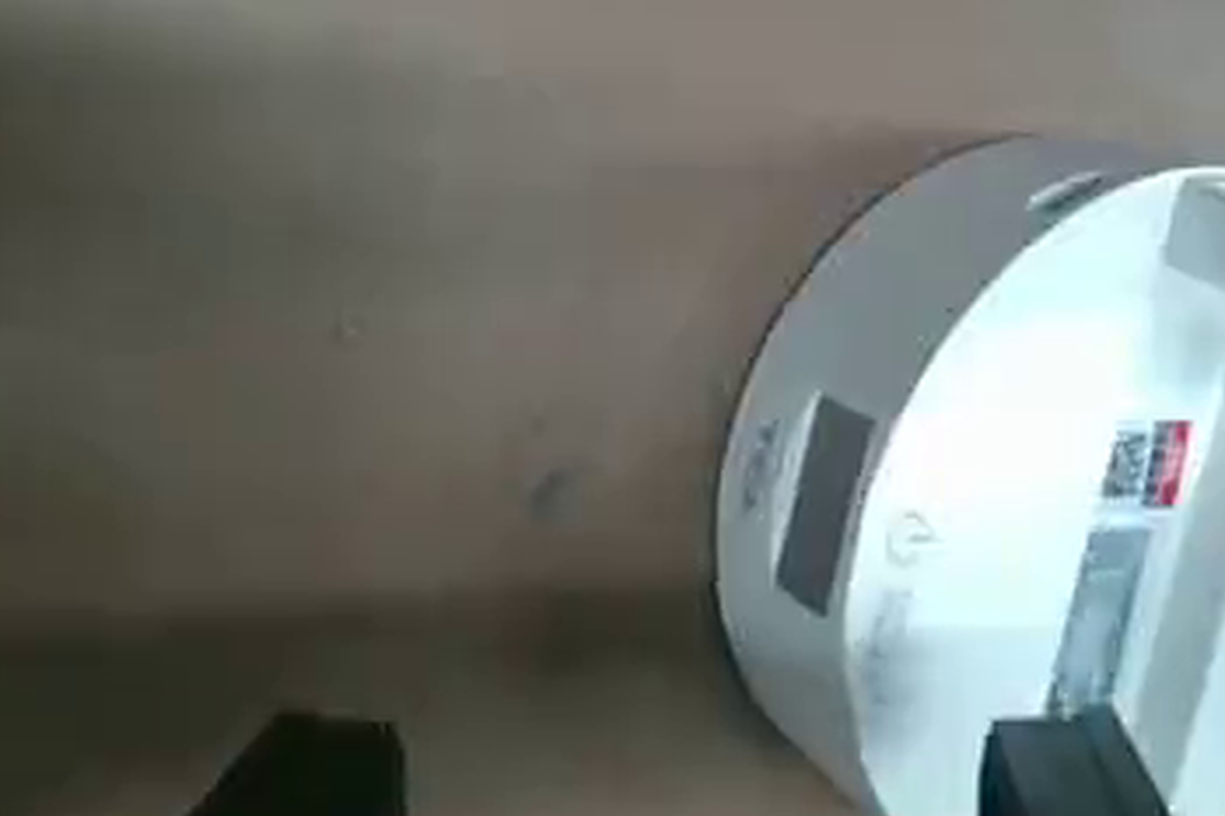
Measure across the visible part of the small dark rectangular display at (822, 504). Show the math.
Physical span ≈ 2.8 cm
Endpoints: (799, 602), (845, 408)
Span in pixels = √((845 − 799)² + (602 − 408)²) = 199 px
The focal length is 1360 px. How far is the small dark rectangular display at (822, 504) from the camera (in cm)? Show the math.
Depth = focal length × physical span ÷ span in pixels = 1360 × 2.8 ÷ 199 = 19.1 cm
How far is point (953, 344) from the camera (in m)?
0.176
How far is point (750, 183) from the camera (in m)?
0.197
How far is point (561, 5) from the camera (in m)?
0.177
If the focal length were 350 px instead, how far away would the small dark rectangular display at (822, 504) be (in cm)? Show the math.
Depth = focal length × physical span ÷ span in pixels = 350 × 2.8 ÷ 199 = 4.9 cm
